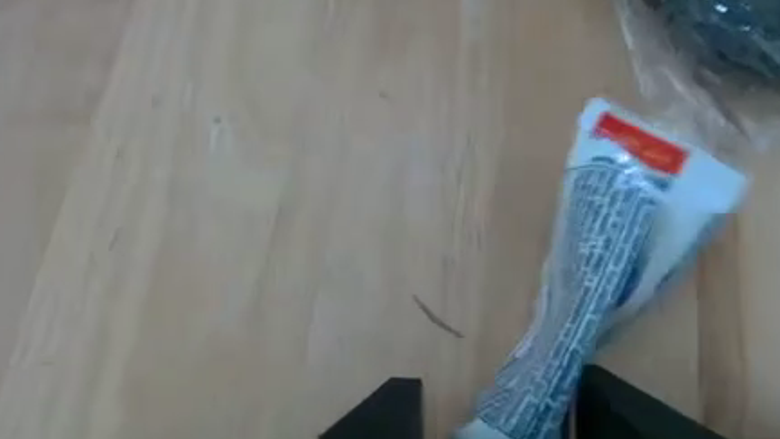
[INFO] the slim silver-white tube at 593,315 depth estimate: 0.104 metres.
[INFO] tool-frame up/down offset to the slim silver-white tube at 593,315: Up: 0.015 metres.
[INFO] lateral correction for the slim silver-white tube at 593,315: Right: 0.017 metres.
